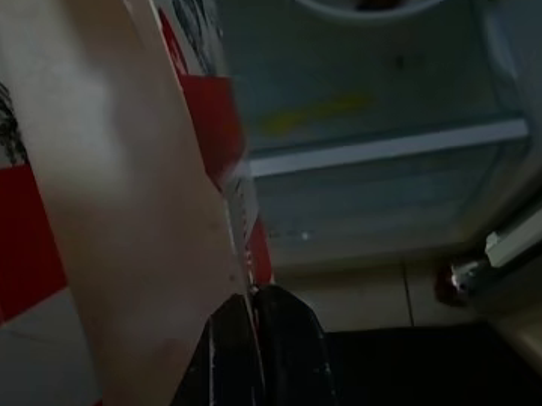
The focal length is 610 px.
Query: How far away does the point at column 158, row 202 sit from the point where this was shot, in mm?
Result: ~120 mm
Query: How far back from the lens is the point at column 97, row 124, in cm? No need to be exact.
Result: ~11 cm
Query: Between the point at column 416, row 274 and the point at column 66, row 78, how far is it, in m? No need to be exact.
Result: ~0.73 m
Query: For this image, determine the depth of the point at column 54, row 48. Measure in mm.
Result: ~104 mm
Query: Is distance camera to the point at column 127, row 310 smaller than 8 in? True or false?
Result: true
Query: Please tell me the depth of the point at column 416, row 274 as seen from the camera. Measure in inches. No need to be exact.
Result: ~31 in
